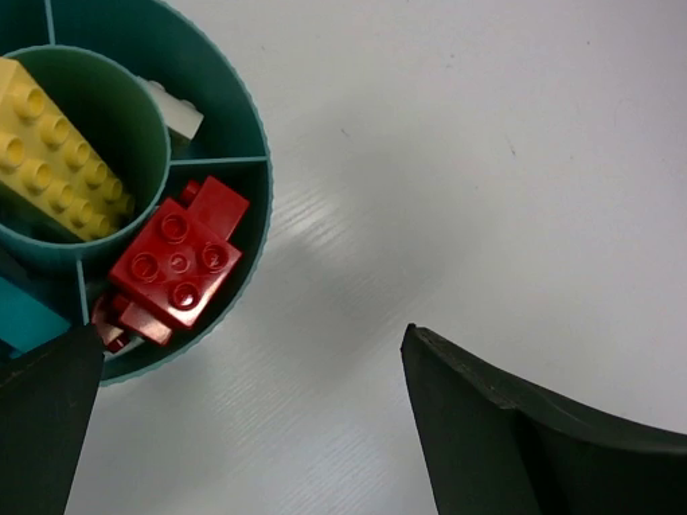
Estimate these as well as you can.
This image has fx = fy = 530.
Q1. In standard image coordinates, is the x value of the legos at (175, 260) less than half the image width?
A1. Yes

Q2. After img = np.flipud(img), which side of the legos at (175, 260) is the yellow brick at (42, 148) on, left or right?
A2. Left

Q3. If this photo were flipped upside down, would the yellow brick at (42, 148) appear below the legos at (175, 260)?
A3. Yes

